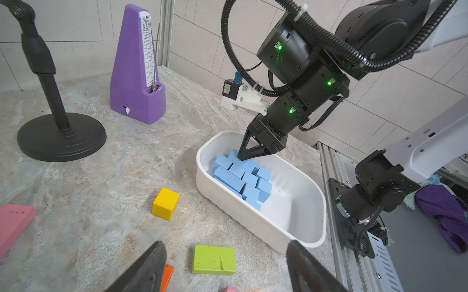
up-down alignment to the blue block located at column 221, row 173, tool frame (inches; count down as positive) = 3
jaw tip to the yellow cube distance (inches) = 7
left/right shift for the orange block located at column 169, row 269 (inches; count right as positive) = -3
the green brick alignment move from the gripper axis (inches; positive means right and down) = [-1, 5]
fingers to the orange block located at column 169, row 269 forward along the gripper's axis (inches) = 2
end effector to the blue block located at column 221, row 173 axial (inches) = 8
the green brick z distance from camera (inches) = 9
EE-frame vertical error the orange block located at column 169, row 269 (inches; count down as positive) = 5
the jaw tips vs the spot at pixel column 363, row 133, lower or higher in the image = lower
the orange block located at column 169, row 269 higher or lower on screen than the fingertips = lower
